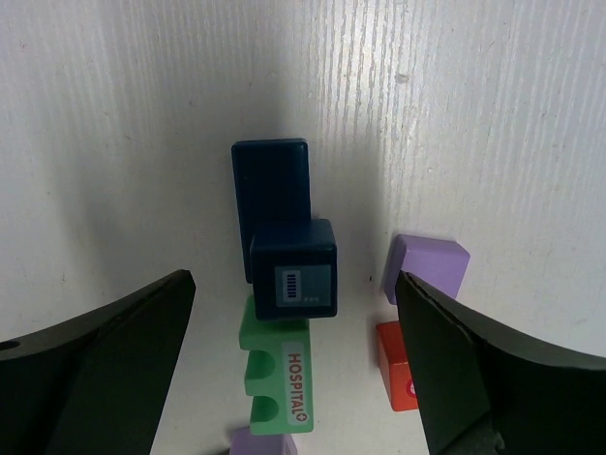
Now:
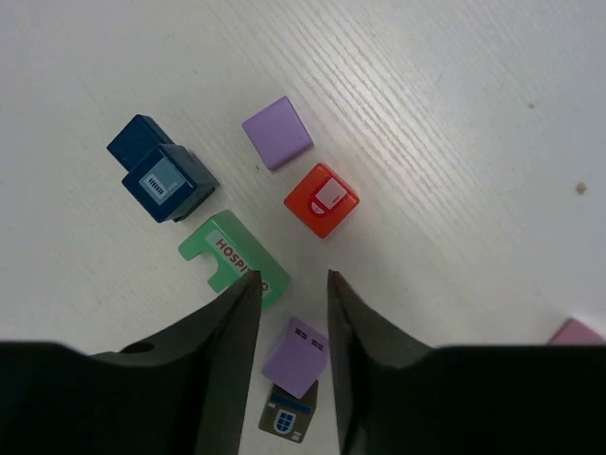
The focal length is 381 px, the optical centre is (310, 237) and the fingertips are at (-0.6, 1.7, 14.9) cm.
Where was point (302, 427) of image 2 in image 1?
out of view
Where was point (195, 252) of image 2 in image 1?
[256, 347]
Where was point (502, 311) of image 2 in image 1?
out of view
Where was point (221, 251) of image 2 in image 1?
[288, 364]
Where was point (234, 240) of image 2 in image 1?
[309, 362]
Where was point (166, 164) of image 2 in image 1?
[325, 274]
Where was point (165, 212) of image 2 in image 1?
[274, 314]
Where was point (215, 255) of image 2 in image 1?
[278, 363]
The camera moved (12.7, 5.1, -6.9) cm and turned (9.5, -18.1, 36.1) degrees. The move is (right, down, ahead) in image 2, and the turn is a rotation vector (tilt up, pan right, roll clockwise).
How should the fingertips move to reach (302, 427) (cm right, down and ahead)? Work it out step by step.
Same point in image 1: out of view, so can't triangulate
Estimated depth ≈ 23.0 cm
Right of the camera = (x − centre x) × depth ÷ focal length = (302 − 310) × 23.0 ÷ 381 = -0.5 cm
Down from the camera = (y − centre y) × depth ÷ focal length = (427 − 237) × 23.0 ÷ 381 = 11.5 cm
Offset = (right, down, depth) − fingertips = (-0.5, 11.5, 23.0) − (-0.6, 1.7, 14.9) = (0.1, 9.8, 8.1) cm
Between the fingers? no
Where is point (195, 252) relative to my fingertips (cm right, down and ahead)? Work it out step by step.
Same point in image 1: (256, 347)
Lens distortion: small
Corrected for the turn = (256, 347) rotated by (-9.5, 18.1, -36.1) degrees = (475, 394)
Shift in x = 475 − 195 = 280 px
Pixels from centre = 475 − 310 = 165 px
Depth = (focal length × move right − pixels from centre × move ahead) ÷ shift = (381 × 12.7 − 165 × (-6.9)) ÷ 280 = (4838.7 − (-1138.5)) ÷ 280 = 5977.2 ÷ 280 = 21.3 cm
Right of the camera = (x − centre x) × depth ÷ focal length = (195 − 310) × 21.3 ÷ 381 = -6.4 cm
Down from the camera = (y − centre y) × depth ÷ focal length = (252 − 237) × 21.3 ÷ 381 = 0.8 cm
Offset = (right, down, depth) − fingertips = (-6.4, 0.8, 21.3) − (-0.6, 1.7, 14.9) = (-5.8, -0.9, 6.4) cm
Between the fingers? no
